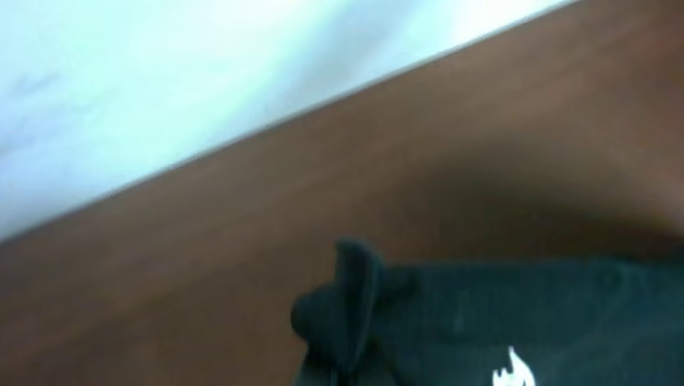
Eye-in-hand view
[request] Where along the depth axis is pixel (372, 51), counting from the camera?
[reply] About 520mm.
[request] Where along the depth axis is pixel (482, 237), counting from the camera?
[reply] About 453mm.
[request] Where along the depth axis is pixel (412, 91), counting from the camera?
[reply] About 557mm.
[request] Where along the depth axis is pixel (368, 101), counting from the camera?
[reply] About 551mm.
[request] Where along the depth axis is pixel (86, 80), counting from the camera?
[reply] About 377mm.
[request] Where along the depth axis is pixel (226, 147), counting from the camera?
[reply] About 525mm.
